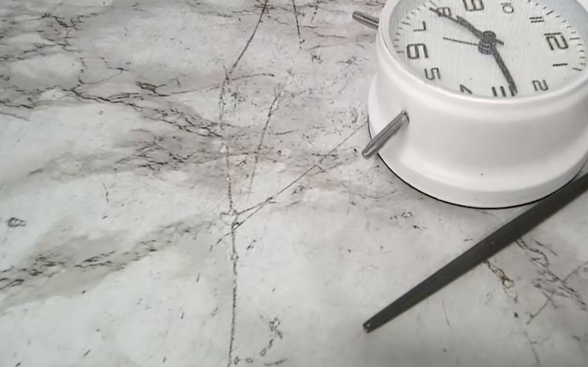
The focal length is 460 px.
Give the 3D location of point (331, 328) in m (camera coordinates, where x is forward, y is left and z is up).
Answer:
(0.177, -0.016, -0.052)

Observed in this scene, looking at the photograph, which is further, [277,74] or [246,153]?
[277,74]

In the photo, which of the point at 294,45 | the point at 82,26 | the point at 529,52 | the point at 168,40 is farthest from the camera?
the point at 82,26

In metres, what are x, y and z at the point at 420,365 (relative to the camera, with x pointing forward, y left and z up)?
(0.160, -0.047, -0.063)

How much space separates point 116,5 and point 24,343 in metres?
0.23

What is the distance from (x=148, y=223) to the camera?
8.93 inches

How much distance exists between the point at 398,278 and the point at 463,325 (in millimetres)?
31

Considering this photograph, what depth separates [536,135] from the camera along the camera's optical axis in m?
0.16

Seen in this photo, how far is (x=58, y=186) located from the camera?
251 mm

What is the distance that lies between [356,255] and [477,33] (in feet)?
0.36

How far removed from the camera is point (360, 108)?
0.25 meters

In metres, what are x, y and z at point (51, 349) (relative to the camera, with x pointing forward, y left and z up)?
(0.198, 0.087, -0.058)

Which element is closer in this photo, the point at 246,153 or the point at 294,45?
the point at 246,153

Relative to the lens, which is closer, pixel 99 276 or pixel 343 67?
pixel 99 276

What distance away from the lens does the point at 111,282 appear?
211mm

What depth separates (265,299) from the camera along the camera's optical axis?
0.626 feet

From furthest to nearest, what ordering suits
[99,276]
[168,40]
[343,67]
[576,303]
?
[168,40]
[343,67]
[99,276]
[576,303]

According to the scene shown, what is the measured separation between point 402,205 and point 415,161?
0.02m

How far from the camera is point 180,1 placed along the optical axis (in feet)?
1.11

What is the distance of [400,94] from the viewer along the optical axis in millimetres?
182

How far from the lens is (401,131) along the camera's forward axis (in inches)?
7.53

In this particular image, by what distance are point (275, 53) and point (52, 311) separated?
0.548 ft

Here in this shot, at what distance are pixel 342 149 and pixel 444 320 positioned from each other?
9.7 centimetres
